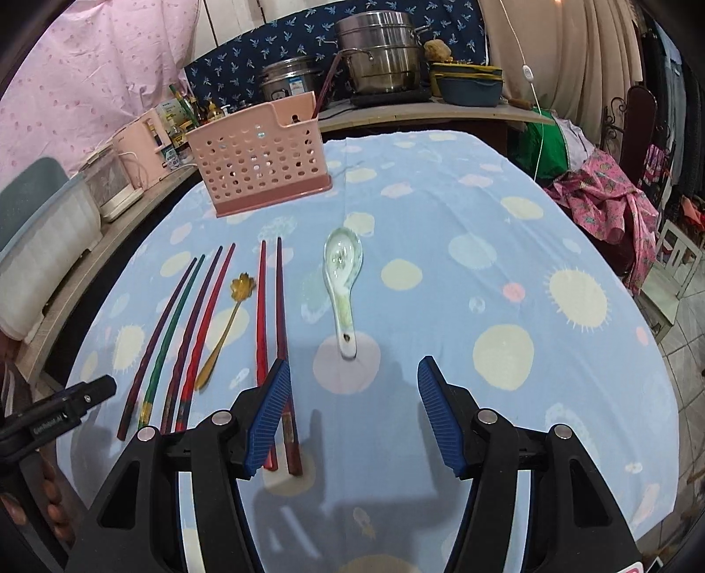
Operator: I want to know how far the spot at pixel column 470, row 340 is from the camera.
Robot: About 170mm.
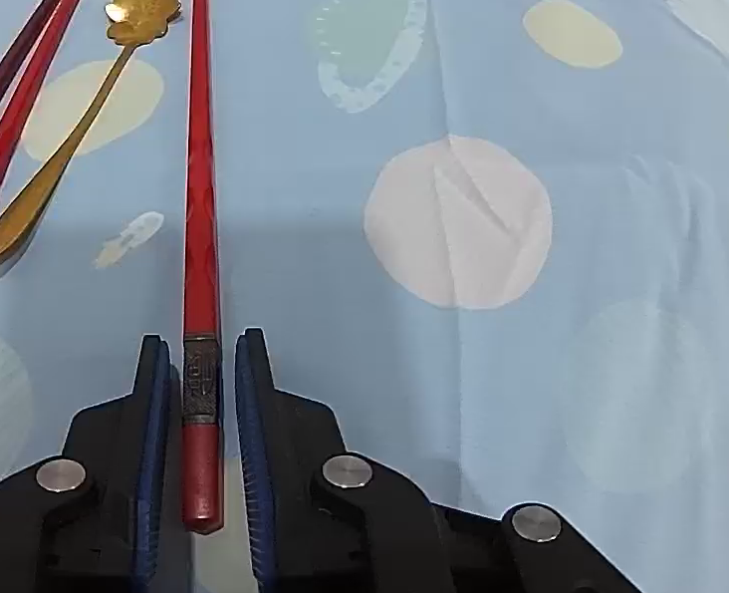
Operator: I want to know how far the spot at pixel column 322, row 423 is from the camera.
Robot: About 96mm.
